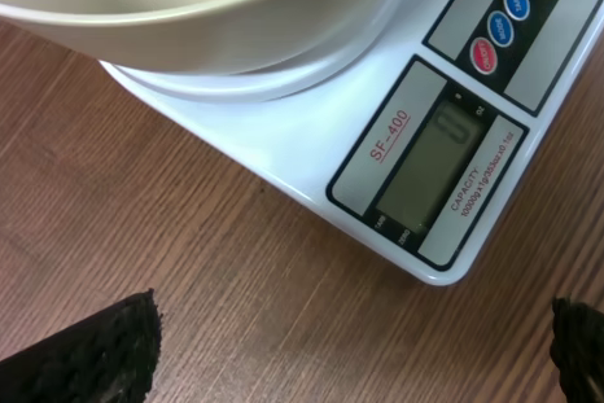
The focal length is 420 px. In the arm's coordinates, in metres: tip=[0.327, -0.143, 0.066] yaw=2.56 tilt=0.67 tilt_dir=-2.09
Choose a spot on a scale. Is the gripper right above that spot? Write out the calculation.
Scale: pixel (397, 145)
Spot straight below the gripper: (370, 292)
Error right in the picture ≈ 0.010 m
Error up in the picture ≈ 0.057 m
Picture right, in the arm's axes = (cos(yaw), sin(yaw)) = (cos(2.56), sin(2.56)) = (-0.836, 0.549)
Picture up, in the arm's axes = (-sin(yaw), cos(yaw)) = (-0.549, -0.836)
Move = error right × picture right + error up × picture up = 0.010 × (-0.836, 0.549) + 0.057 × (-0.549, -0.836) = (-0.040, -0.042) m
New position = tip + move = (0.327, -0.143) + (-0.040, -0.042) = (0.287, -0.185) m
Distance to move = √((-0.040)² + (-0.042)²) = 0.058 m
Lined up (within 0.02 m)? 0.058 ≥ 0.02, so no
